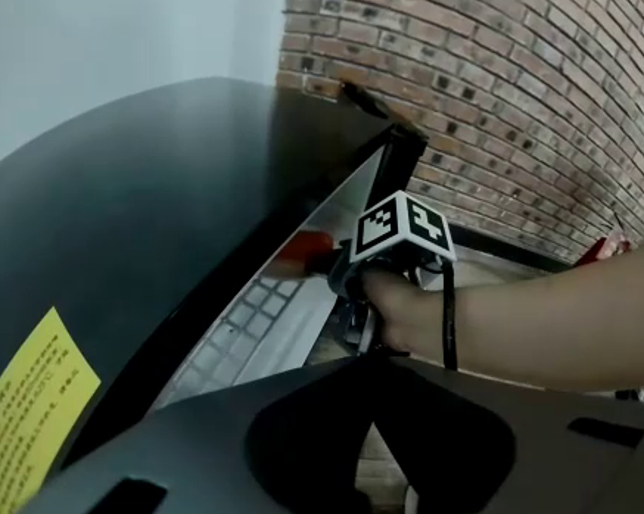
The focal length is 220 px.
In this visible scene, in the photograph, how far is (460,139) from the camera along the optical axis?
0.562m

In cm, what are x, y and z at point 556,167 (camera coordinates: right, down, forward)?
(81.5, -32.6, 48.7)

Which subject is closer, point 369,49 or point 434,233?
point 434,233

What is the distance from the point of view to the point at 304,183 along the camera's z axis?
116 millimetres

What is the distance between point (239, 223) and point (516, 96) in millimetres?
809

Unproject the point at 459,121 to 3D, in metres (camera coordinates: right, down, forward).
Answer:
(0.400, -0.419, 0.526)

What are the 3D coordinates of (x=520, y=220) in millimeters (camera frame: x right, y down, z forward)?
(807, -151, 682)

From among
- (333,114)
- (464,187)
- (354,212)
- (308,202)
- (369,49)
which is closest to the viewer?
(308,202)

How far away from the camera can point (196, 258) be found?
7.7cm

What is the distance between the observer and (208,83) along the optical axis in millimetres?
270

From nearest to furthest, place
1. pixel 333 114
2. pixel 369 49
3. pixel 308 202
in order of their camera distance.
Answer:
pixel 308 202, pixel 333 114, pixel 369 49

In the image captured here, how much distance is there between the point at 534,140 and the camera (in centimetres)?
46.8

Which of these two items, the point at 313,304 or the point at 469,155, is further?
the point at 469,155

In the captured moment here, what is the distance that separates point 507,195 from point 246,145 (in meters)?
0.899

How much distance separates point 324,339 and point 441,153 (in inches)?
26.28

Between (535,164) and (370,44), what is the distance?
67.2cm

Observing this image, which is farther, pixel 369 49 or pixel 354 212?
pixel 369 49

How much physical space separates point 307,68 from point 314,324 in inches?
27.58

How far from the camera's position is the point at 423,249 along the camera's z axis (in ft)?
0.542

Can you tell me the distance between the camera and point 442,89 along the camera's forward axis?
0.477m

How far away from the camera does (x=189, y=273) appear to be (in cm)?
7.2

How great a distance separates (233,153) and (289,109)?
12.2 centimetres

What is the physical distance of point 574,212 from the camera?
562mm
